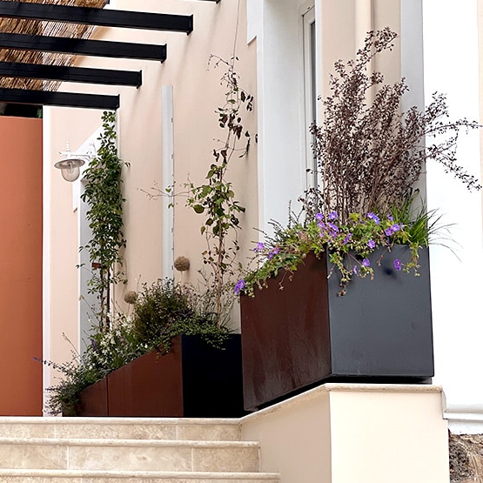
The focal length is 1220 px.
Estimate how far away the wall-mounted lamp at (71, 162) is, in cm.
972.7
